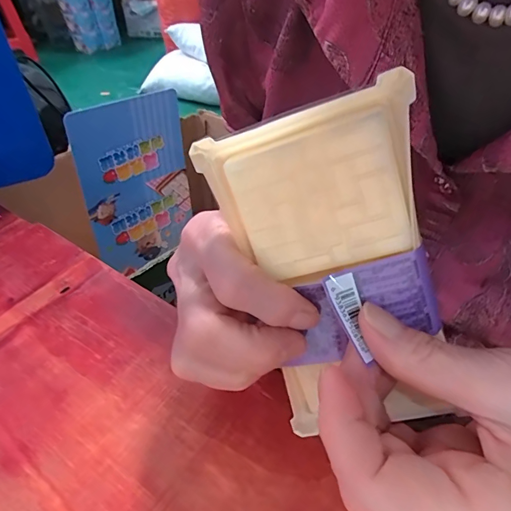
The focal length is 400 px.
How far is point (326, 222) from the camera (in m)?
0.15
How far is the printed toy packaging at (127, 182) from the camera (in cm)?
47.8
